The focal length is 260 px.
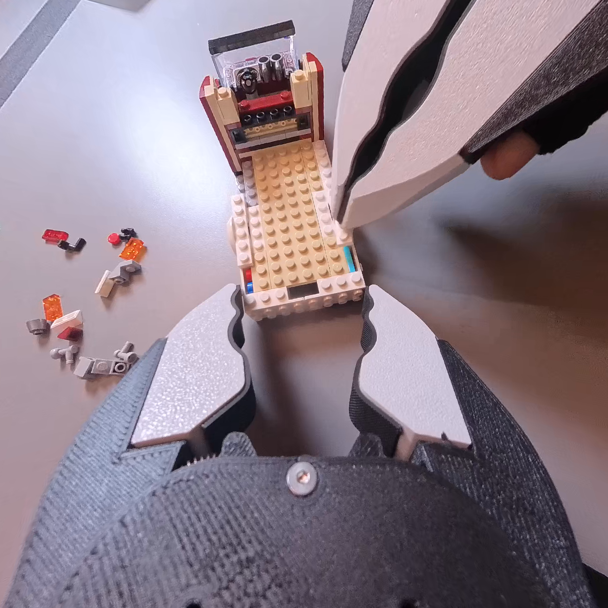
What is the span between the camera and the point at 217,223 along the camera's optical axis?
177 millimetres

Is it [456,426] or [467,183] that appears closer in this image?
[456,426]

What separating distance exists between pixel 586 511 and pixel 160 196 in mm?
295

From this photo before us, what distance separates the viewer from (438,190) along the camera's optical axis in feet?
0.550

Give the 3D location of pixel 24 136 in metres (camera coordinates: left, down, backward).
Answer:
(0.250, -0.150, -0.228)

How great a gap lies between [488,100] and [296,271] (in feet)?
0.314

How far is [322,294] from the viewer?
131 millimetres

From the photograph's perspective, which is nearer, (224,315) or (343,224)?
(224,315)

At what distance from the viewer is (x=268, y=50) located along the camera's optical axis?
5.93 inches

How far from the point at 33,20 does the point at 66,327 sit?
40.3 cm

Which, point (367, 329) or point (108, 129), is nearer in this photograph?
point (367, 329)

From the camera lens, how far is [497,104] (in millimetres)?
73

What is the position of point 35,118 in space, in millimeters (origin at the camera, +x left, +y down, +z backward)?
(246, -170, -235)

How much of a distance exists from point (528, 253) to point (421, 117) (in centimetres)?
11.5

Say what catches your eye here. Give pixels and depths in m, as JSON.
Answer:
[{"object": "lego truck", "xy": [289, 230], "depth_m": 0.147}]

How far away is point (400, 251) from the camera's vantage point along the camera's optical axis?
156mm

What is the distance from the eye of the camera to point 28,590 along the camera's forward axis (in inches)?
1.57

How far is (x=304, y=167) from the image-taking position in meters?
0.160
